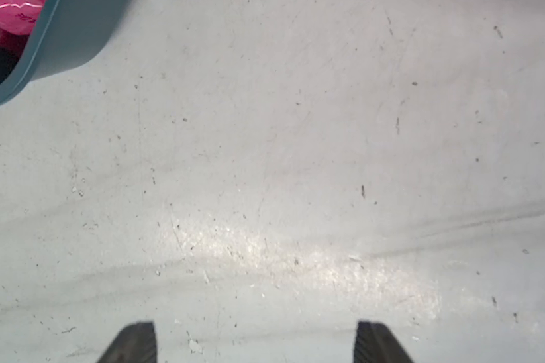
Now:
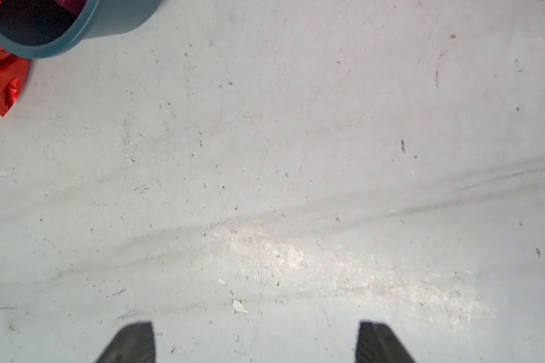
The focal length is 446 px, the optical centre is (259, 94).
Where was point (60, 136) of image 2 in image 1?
[0, 165]
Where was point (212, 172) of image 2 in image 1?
[166, 210]
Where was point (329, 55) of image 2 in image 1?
[288, 96]
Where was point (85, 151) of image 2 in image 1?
[28, 183]
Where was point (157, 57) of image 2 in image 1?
[106, 88]
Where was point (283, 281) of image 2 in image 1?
[240, 322]
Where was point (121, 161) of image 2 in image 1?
[68, 195]
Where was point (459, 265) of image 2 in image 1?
[417, 311]
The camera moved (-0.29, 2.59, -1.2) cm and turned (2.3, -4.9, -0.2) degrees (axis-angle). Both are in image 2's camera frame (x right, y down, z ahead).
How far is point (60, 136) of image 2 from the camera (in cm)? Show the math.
Match in image 1: (0, 165)
Lens distortion: small
With the camera's turn undone = (0, 165) rotated by (-2.3, 4.9, 0.2) degrees = (47, 179)
Shift in y = 179 - 136 = 43 px
Pixels from centre = 179 - 94 = 85 px
Depth = (focal length × move down - pixels from centre × move ahead) / shift = (446 × 2.59 - 85 × (-1.2)) / 43 = (1155.14 - (-102)) / 43 = 1257.14 / 43 = 29.2 cm
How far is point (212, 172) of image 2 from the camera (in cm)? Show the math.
Match in image 1: (166, 210)
Lens distortion: small, but non-square pixels can throw off triangulation
Depth by eye ≈ 24.7 cm
